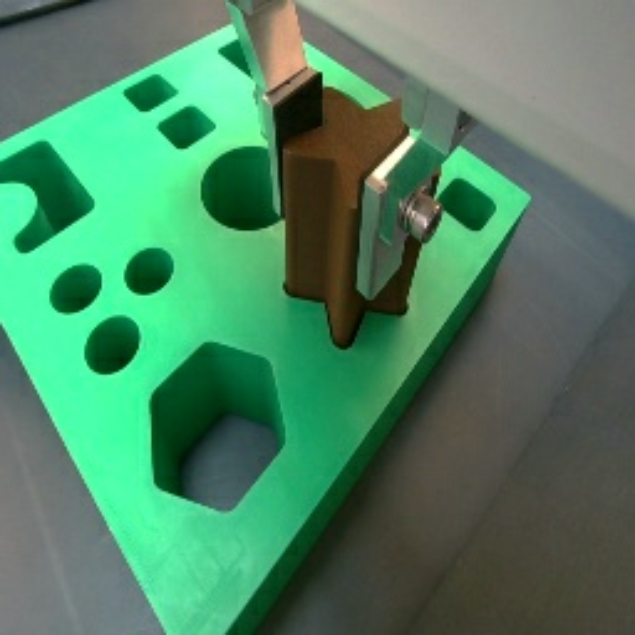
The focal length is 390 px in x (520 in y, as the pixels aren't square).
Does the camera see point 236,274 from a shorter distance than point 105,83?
Yes

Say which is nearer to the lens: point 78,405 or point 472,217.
Point 78,405

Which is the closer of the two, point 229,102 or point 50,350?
Point 50,350

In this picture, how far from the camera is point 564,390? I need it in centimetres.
22.0 cm

